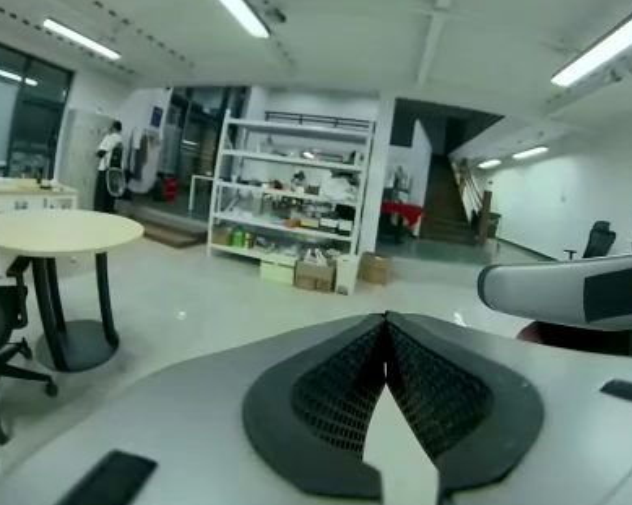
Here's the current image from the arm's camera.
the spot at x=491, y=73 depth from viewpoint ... 1.99 m.
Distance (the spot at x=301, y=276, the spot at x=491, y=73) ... 3.48 m.
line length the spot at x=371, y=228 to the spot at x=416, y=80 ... 2.28 m.
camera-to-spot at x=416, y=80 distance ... 2.69 m.
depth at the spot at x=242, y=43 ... 2.58 m.
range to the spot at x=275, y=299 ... 2.57 m.
